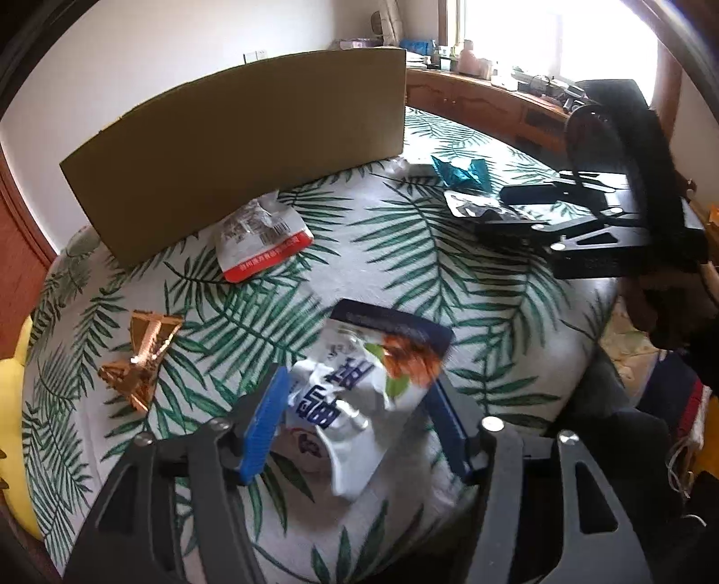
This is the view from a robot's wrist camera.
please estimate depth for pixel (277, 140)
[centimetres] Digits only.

18.8

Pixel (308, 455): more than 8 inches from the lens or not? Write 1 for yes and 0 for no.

0

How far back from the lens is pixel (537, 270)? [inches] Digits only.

6.3

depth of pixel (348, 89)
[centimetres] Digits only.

18.1

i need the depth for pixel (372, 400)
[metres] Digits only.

0.098

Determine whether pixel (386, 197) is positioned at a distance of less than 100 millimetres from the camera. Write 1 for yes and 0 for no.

0

